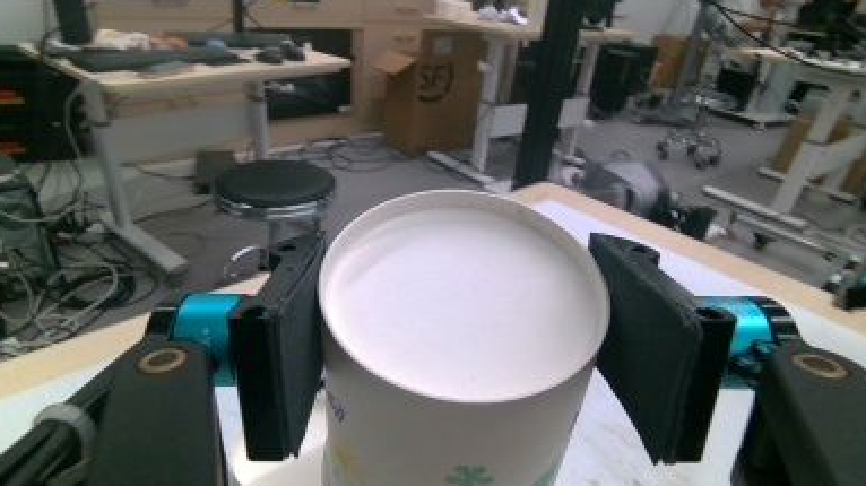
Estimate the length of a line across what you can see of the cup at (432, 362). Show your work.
Real size ≈ 4.6 cm
Endpoints: (324, 362), (593, 362)
Apparent size = 593 - 324 = 269 px
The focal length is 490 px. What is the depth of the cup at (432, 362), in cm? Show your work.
Depth = focal length · real size / apparent size = 490 · 4.6 / 269 = 8.4 cm
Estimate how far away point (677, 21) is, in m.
4.187
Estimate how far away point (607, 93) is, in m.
3.727
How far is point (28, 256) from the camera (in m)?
1.392
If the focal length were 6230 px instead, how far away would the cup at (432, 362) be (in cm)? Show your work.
Depth = focal length · real size / apparent size = 6230 · 4.6 / 269 = 106.5 cm
